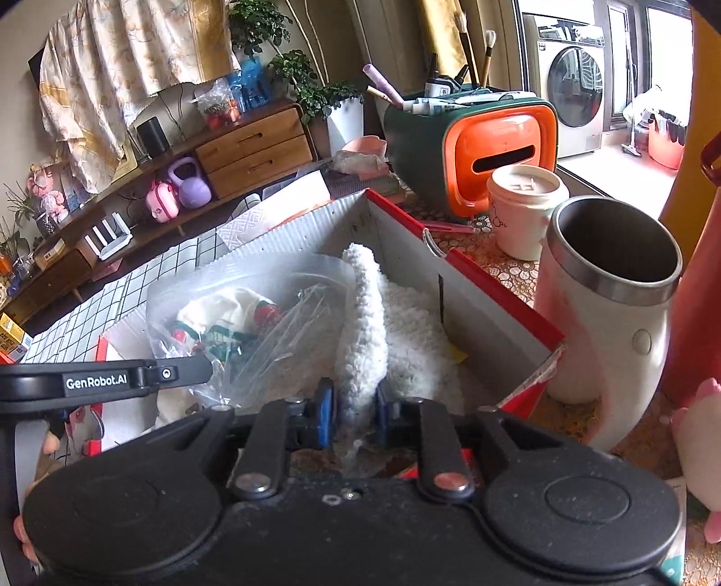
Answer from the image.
Operator: Give the depth of the surface at <331, 140> relative to the camera.
Robot: Approx. 1.48 metres.
Operator: camera to the surface at <550, 87> distance pls
Robot: Approx. 1.16 metres.
Operator: Verify: the surface at <580, 157> has smaller depth from the camera than the surface at <370, 155>.
Robot: No.
Operator: I want to know how far the surface at <219, 139> is from the camera.
Robot: Approx. 1.29 metres.
Operator: Could you check if the surface at <577, 258> is closer to the camera than 0.094 metres?
Robot: No.
Operator: depth of the surface at <254, 173>
Robot: Approx. 1.46 metres.
